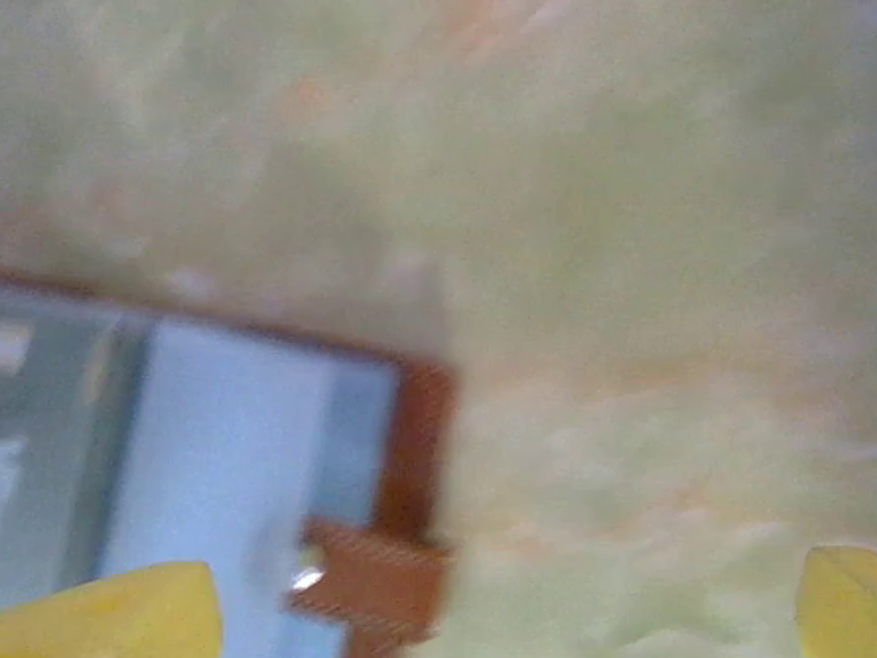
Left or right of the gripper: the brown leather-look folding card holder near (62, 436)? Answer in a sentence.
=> With the gripper as reference, the brown leather-look folding card holder sits to the left.
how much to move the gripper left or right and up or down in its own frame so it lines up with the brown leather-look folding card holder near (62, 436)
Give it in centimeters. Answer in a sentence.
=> It's 10.8 centimeters left and 3.9 centimeters down in the gripper's frame.
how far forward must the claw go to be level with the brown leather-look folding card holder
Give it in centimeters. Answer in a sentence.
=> Depth-wise, along the approach, the brown leather-look folding card holder lies in front of the fingers by 8.6 centimeters.
